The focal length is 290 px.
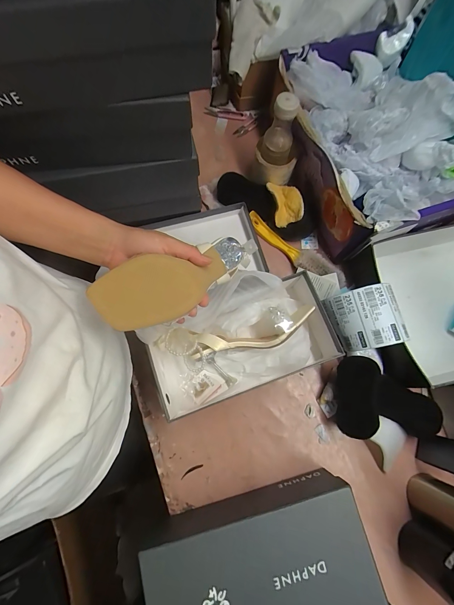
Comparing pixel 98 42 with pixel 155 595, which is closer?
pixel 98 42

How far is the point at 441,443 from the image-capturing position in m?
0.458

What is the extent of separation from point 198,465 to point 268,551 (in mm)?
159

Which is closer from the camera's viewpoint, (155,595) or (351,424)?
(155,595)

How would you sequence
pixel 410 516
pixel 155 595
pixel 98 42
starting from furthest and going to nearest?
pixel 410 516 > pixel 155 595 > pixel 98 42

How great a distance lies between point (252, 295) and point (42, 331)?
1.020 ft

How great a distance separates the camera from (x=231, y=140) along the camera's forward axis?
0.690 meters

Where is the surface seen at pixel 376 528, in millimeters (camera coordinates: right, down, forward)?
(249, 378, 476)

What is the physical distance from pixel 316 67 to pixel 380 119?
180 mm

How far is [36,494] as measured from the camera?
301 millimetres

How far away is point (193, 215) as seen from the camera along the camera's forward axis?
0.583 metres

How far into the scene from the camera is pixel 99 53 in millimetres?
285

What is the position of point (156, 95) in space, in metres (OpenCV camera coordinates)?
(-0.082, -0.243, 0.334)

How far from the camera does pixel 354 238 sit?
1.653 feet

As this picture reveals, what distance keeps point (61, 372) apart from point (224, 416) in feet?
1.044

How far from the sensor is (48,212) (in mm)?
306

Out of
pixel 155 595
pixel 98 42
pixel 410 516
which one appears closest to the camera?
pixel 98 42

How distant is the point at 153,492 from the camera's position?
1055mm

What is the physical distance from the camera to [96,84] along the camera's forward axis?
0.310 m

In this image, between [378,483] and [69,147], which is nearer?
[69,147]

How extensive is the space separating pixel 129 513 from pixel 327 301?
1036 mm

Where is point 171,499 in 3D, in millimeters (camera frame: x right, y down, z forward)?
(-92, 324, 469)

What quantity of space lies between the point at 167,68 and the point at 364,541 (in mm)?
623
